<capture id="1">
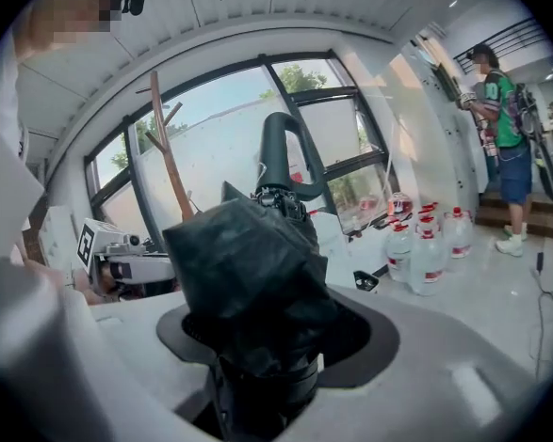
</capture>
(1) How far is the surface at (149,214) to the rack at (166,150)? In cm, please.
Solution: 123.1 cm
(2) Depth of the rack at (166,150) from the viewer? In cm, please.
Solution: 35.0 cm
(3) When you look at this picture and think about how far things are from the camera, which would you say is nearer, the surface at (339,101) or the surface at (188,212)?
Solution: the surface at (188,212)
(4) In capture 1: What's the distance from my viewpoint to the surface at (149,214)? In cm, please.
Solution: 114.5 cm
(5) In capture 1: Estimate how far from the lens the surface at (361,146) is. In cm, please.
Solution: 138.4 cm
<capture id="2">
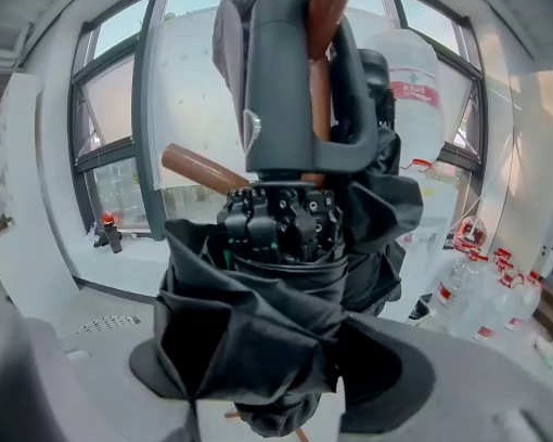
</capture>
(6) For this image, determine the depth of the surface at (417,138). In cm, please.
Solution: 37.2 cm
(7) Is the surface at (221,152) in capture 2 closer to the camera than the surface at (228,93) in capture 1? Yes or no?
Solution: yes
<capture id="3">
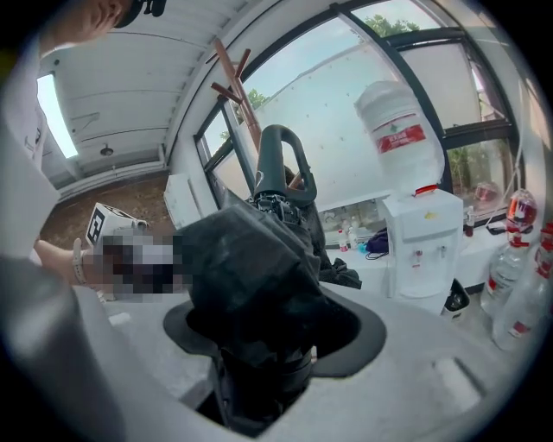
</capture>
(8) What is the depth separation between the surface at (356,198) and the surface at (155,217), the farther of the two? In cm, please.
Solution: 118.3 cm
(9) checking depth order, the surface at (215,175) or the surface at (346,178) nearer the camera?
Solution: the surface at (346,178)
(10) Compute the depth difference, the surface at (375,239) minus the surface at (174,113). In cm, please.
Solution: -56.2 cm
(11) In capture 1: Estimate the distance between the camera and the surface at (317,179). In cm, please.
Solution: 13.1 cm
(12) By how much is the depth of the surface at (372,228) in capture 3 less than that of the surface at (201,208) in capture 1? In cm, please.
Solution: 19.5 cm
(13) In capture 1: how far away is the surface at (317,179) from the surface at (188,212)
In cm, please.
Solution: 39.6 cm
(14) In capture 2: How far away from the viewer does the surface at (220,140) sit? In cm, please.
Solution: 92.0 cm
